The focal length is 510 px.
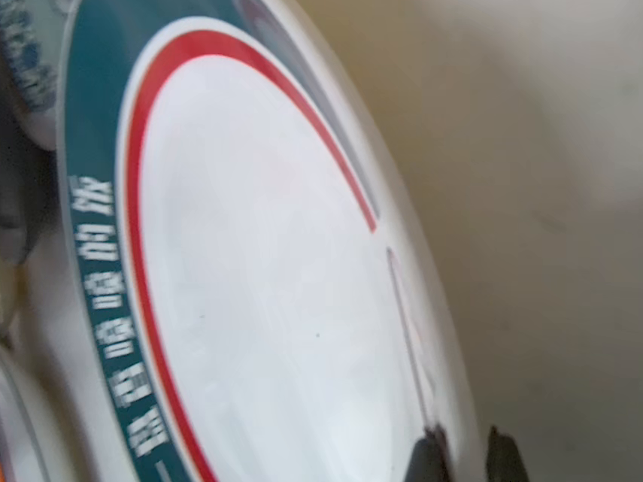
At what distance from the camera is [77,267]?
0.23 meters

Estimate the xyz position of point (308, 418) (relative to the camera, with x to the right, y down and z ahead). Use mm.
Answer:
(-1, 45, 155)

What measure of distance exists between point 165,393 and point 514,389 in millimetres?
158

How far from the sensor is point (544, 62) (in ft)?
0.24

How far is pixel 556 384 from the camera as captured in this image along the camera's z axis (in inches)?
3.55

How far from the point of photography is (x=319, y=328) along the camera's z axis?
0.14 m

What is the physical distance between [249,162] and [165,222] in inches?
2.56

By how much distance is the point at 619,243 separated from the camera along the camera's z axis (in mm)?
72

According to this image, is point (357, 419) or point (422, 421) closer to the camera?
point (422, 421)

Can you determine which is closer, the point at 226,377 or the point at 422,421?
the point at 422,421

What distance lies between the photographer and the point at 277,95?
0.399 ft

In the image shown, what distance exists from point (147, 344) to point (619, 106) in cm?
19.9

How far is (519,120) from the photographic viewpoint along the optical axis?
8.0 centimetres

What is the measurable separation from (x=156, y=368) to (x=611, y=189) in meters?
0.19

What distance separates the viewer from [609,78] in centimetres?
6.6

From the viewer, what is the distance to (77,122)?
0.662 feet

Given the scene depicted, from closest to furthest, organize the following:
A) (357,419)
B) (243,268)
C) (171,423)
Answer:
(357,419) → (243,268) → (171,423)

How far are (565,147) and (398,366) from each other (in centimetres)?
6.0

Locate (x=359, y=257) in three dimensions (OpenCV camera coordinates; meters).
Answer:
(0.009, 0.003, 0.115)

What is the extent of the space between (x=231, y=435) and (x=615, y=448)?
143 millimetres

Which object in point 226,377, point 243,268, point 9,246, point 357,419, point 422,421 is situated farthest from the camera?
point 9,246

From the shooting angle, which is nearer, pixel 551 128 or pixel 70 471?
pixel 551 128

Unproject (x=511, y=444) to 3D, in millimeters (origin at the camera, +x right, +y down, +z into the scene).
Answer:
(33, 33, 88)
